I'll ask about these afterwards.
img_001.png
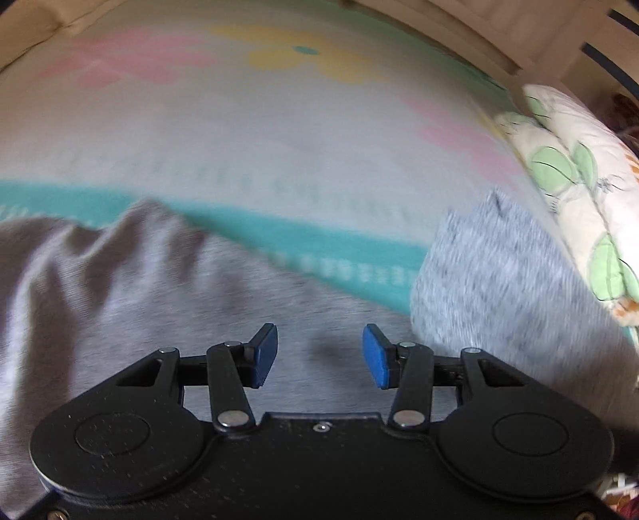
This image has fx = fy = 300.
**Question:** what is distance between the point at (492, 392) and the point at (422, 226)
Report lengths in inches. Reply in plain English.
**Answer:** Measured in 3D, the distance from the point at (492, 392) to the point at (422, 226) is 10.0in.

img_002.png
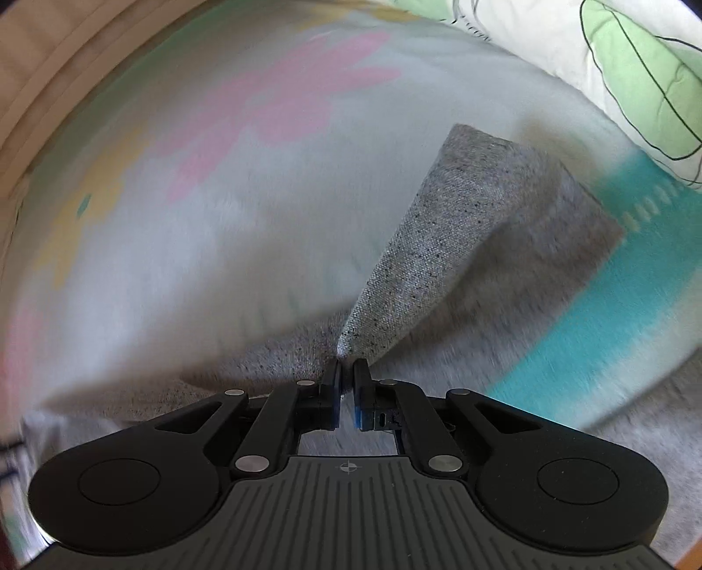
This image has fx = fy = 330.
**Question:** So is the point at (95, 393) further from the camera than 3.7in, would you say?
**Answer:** yes

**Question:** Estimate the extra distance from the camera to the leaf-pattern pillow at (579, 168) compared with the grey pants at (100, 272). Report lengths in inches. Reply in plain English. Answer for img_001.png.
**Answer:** The extra depth of the leaf-pattern pillow at (579, 168) over the grey pants at (100, 272) is 11.2in.

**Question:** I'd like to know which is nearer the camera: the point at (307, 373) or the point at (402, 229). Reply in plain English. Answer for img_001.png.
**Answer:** The nearer to the camera, of the point at (307, 373) and the point at (402, 229), is the point at (307, 373).

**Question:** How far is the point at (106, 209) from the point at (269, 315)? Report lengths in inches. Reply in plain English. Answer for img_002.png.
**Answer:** Taking depth into account, the point at (106, 209) and the point at (269, 315) are 12.5in apart.

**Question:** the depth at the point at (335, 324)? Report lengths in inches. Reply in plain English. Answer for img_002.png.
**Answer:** The camera sees the point at (335, 324) at a depth of 7.2in.

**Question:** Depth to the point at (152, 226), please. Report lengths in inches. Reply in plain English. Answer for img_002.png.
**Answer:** The point at (152, 226) lies at roughly 10.7in from the camera.

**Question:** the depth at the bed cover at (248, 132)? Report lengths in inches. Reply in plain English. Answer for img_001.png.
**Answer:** The z-distance from the camera to the bed cover at (248, 132) is 10.7in.

